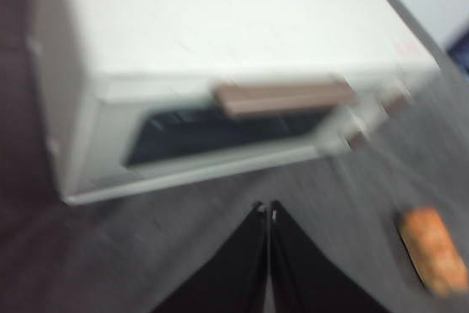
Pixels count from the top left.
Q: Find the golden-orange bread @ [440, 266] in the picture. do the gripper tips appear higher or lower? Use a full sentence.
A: In the picture, the gripper tips appear higher than the golden-orange bread @ [440, 266].
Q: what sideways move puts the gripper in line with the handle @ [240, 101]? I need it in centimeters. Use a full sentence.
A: The side-to-side move that centers the gripper on the handle @ [240, 101] is 2.1 cm left.
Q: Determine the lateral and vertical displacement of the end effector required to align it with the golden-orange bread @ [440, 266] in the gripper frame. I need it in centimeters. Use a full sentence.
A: The sideways and vertical offset from the gripper's axis to the golden-orange bread @ [440, 266] is 20.8 cm right and 26.0 cm down.
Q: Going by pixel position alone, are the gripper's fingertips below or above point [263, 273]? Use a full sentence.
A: The gripper's fingertips appear above point [263, 273] in the camera image.
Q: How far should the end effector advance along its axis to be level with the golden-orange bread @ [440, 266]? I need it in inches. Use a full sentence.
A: In the pointing direction, the distance still to close between the jaws and the golden-orange bread @ [440, 266] is 10.8 in.
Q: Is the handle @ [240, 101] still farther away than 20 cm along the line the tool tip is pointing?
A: no
